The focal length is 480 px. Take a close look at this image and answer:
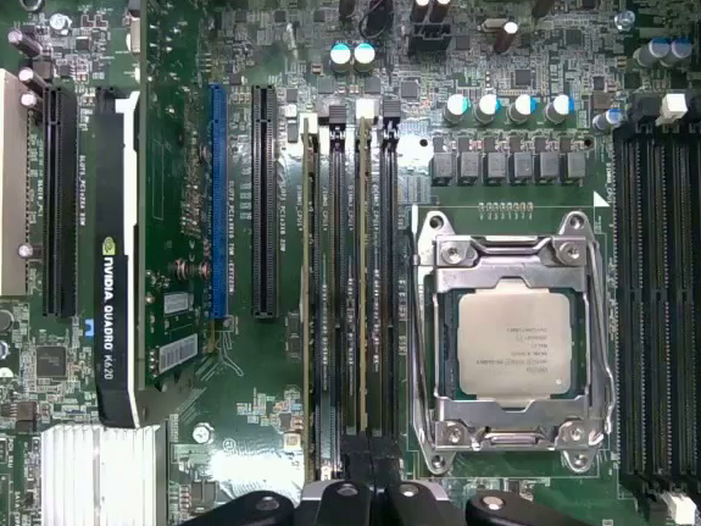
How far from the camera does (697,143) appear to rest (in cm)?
19.1

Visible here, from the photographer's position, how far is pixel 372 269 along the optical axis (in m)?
0.190

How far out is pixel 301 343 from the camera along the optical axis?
190 millimetres

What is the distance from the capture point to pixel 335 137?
0.183m

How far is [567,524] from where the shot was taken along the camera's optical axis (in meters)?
0.101

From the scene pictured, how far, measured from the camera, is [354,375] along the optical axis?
0.617ft

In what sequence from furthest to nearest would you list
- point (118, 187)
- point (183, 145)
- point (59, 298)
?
point (59, 298)
point (183, 145)
point (118, 187)

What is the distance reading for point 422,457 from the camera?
0.189 meters

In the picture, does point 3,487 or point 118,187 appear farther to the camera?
point 3,487

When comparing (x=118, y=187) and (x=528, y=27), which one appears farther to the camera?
(x=528, y=27)

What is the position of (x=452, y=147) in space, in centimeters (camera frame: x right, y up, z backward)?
(4.1, 4.6, -19.4)

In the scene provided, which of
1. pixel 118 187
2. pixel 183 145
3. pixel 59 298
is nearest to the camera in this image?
pixel 118 187

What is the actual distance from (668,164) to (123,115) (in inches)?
7.76

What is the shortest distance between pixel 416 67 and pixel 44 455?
208 mm

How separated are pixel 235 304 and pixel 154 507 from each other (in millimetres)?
83

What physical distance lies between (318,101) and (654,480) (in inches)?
7.73

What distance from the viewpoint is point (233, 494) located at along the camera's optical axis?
18.8 centimetres

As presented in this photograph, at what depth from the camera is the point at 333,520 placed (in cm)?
10.0

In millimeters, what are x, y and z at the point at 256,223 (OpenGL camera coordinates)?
(-37, 15, -187)

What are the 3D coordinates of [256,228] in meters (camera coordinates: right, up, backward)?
(-0.037, 0.013, -0.187)

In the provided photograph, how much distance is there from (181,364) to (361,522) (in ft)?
0.245

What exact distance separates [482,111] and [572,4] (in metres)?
0.063
